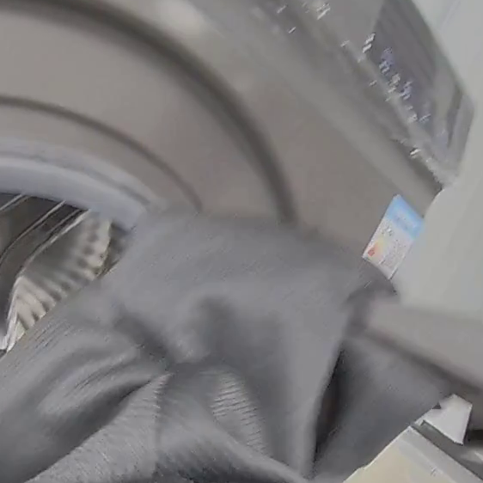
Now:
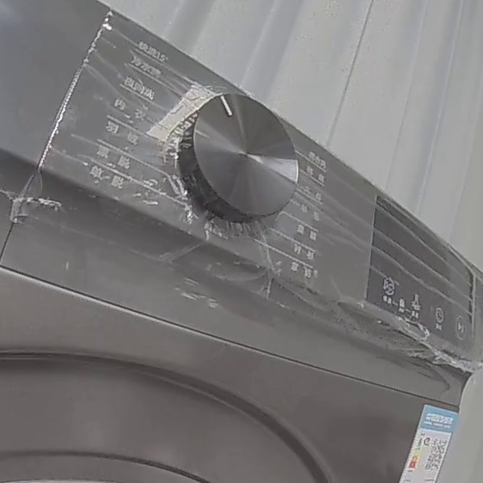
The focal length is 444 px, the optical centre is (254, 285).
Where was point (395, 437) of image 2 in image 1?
[363, 205]
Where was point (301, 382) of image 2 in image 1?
[294, 112]
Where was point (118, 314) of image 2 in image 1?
out of view
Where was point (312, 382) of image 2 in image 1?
[303, 118]
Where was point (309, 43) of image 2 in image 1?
out of view
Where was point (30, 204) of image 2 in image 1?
out of view
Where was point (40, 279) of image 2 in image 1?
out of view
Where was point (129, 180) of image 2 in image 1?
out of view
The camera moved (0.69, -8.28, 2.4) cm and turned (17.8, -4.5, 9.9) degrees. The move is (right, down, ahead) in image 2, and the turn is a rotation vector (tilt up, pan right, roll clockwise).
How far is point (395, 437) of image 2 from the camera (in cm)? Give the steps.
Match in image 1: (363, 205)
Lens distortion: too large to triangulate
Depth: about 32.0 cm
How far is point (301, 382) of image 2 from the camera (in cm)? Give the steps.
Match in image 1: (294, 112)
Lens distortion: too large to triangulate
Depth: about 25.6 cm
